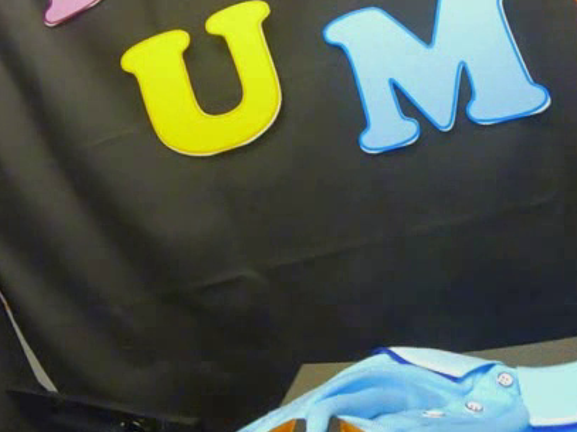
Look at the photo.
Prompt: How much distance lies between the point at (318, 191) and the point at (468, 269), point to point? Report lengths in mm. No need to be exact. Just the number.
Response: 334

Prompt: How much distance lies between the point at (187, 408) and the point at (248, 166), point to point? Report lengths in mm. No need to be exact. Just the number.
Response: 637

Prompt: How much distance lies between the point at (152, 208) and the point at (532, 166), point to point? Report lengths in mm. No need to be exact. Just the number.
Response: 741

Prompt: Given 500 millimetres, is the point at (468, 269) nearer the camera than that? True or false?
Response: False.

Prompt: What's the depth to the point at (248, 166)? Report lengths in mm. No need to be exact. Just the number.
Response: 889

